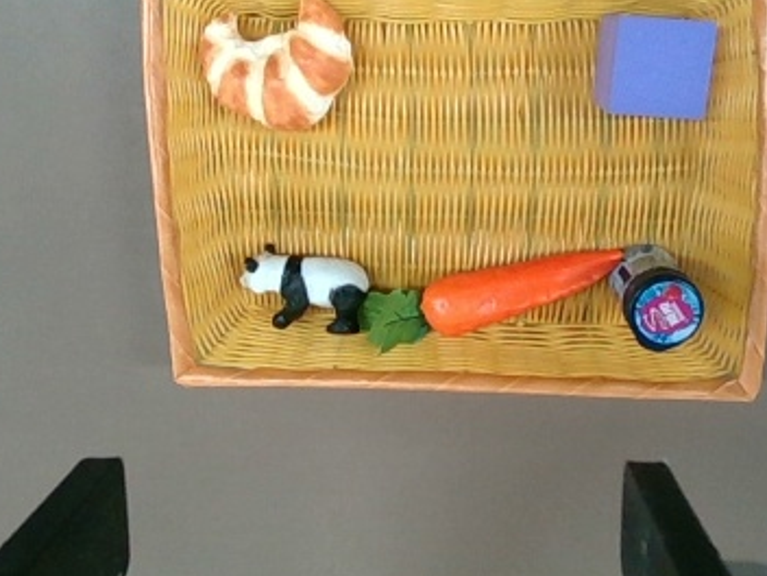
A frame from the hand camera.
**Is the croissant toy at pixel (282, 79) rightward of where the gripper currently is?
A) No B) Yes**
A)

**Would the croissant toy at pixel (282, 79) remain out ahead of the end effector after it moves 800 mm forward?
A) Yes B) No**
B)

